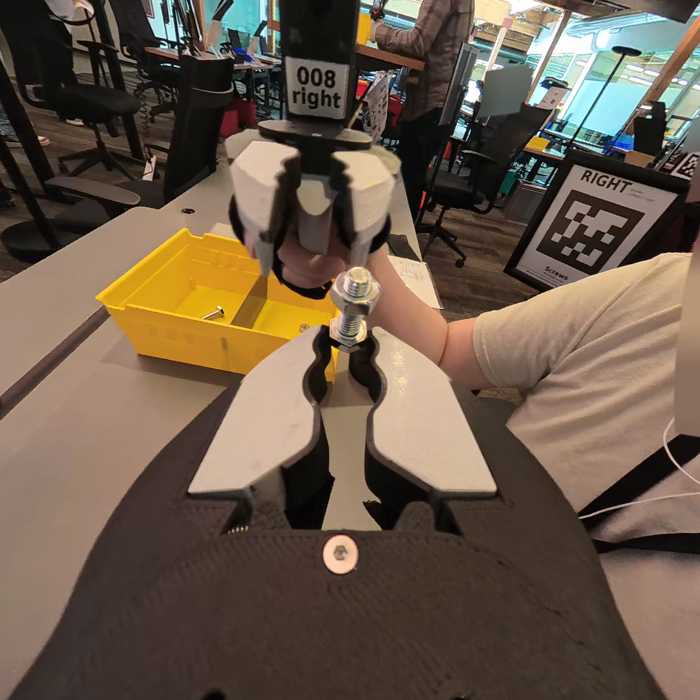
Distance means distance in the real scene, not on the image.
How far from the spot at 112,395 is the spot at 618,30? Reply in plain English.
I get 8.094m.
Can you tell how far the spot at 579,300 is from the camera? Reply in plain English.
0.309m, roughly.
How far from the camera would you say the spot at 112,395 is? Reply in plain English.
Close to 0.369m.
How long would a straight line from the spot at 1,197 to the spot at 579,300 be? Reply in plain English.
Somewhere around 2.876m.
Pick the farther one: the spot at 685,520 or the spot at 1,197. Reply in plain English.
Probably the spot at 1,197.
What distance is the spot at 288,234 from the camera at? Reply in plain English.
Its depth is about 0.202m.
